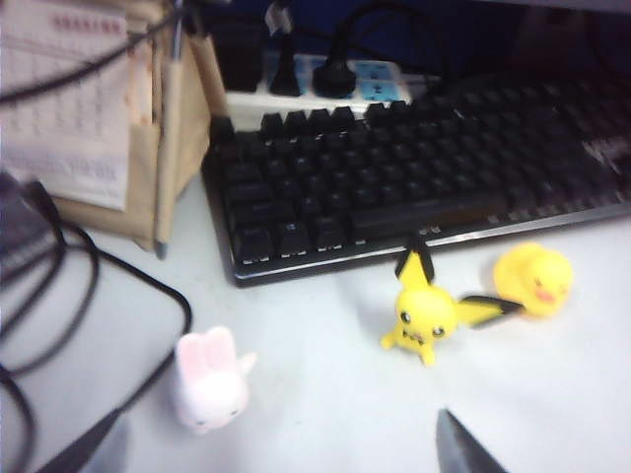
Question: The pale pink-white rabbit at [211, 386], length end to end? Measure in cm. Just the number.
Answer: 4.1

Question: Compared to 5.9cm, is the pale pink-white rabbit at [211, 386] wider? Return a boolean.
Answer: False

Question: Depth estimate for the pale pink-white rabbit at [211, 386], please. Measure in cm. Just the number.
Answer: 17.3

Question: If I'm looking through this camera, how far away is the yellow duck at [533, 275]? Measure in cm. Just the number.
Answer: 26.5

